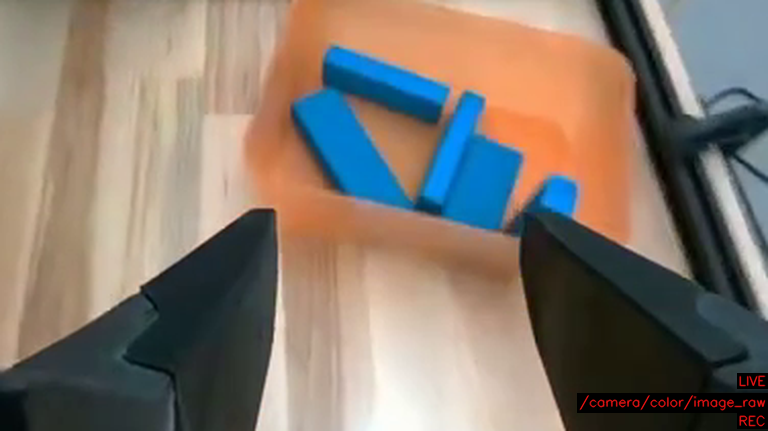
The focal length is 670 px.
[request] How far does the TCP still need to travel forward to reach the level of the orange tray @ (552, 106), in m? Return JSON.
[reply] {"answer_m": 0.288}
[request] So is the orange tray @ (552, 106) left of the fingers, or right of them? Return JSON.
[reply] {"answer": "right"}
